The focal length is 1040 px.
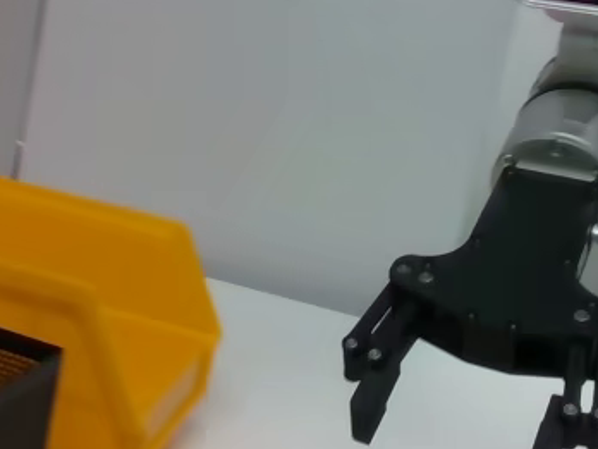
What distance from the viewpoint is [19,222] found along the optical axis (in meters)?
0.610

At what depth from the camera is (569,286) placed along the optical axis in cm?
41.8

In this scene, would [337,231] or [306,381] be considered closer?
[306,381]

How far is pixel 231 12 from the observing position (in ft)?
2.914

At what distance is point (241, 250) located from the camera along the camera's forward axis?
0.935m

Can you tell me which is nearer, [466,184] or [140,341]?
[140,341]

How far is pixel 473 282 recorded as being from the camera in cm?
42.2

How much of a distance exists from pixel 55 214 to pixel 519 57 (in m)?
2.171

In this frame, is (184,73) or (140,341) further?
(184,73)

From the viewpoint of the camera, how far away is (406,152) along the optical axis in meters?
0.899

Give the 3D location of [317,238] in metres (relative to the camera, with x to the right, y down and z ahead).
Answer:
(0.016, 0.012, 0.924)

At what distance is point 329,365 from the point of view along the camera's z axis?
2.518 feet

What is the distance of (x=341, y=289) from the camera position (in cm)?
93.1

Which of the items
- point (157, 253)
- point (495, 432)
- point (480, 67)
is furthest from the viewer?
point (480, 67)

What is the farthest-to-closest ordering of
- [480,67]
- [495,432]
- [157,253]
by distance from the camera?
[480,67] → [495,432] → [157,253]

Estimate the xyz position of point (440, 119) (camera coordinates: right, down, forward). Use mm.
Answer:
(121, -90, 891)

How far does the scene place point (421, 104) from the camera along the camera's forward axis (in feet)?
2.916

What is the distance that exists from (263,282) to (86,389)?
17.85 inches

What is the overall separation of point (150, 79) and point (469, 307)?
559mm

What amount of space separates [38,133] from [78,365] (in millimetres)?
484

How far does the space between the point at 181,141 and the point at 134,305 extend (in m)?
0.333

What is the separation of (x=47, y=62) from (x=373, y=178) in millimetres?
303

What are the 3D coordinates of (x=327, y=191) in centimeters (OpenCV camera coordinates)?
(2.5, -2.9, 91.4)
